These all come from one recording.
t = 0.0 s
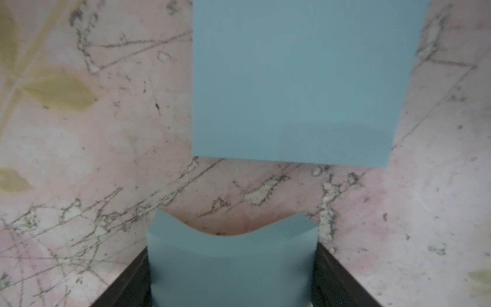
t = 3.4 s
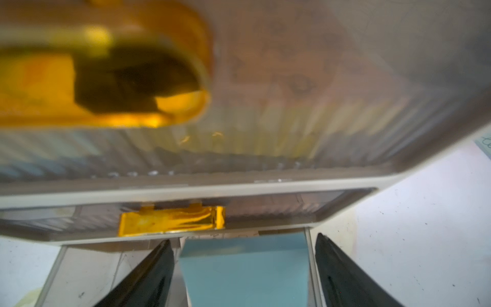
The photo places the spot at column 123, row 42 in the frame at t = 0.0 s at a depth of 71 millimeters.
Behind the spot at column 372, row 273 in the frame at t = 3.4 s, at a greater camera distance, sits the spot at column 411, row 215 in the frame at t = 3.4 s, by 37 millimeters.
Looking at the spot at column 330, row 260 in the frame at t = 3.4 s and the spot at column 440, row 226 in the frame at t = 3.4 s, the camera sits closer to the spot at column 330, row 260 in the frame at t = 3.4 s.
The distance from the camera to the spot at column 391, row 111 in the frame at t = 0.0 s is 75 millimeters.
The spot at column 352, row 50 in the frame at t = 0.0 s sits 68 millimeters from the camera.
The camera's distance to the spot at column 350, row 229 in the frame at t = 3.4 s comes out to 214 millimeters.
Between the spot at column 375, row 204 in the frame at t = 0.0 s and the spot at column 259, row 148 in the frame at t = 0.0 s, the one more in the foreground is the spot at column 259, row 148 in the frame at t = 0.0 s.
